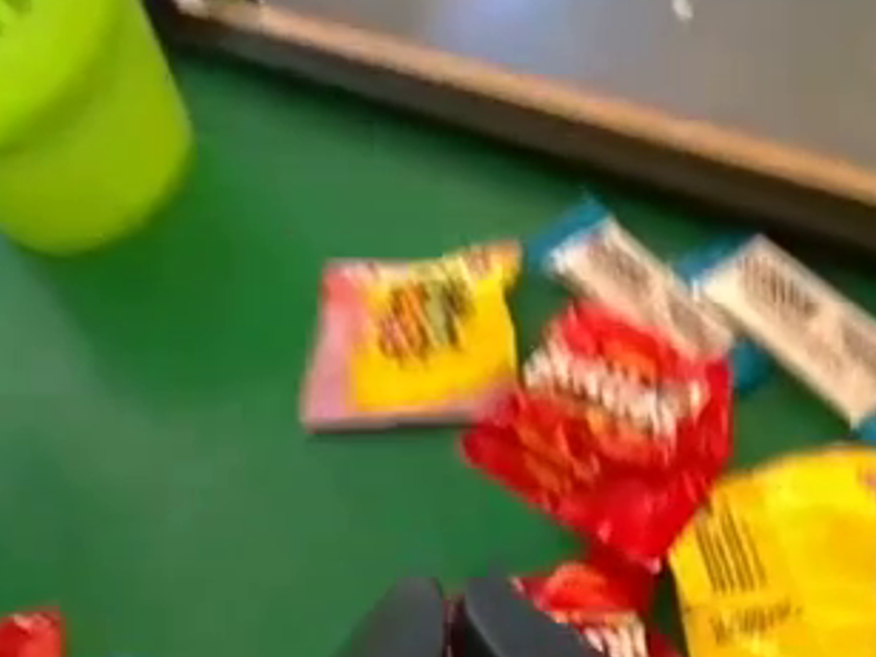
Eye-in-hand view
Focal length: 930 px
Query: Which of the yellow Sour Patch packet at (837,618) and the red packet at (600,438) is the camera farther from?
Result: the red packet
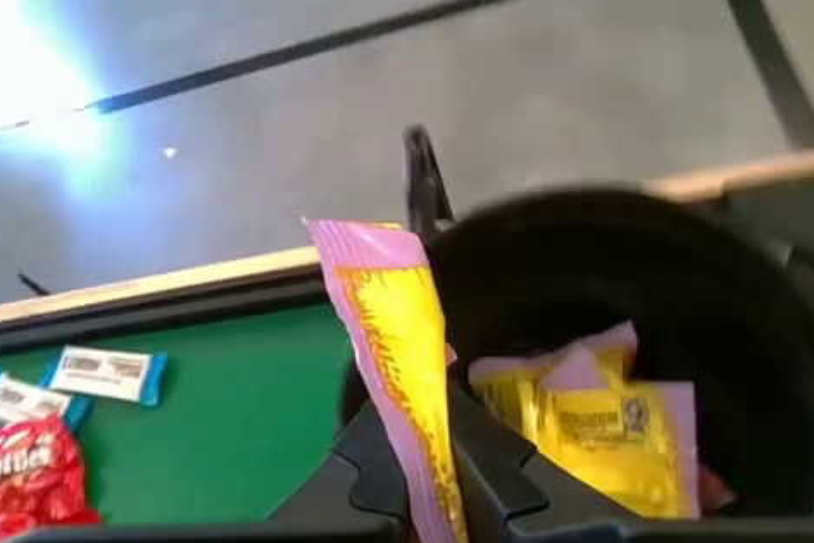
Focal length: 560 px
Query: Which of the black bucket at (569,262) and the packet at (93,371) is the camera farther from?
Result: the packet
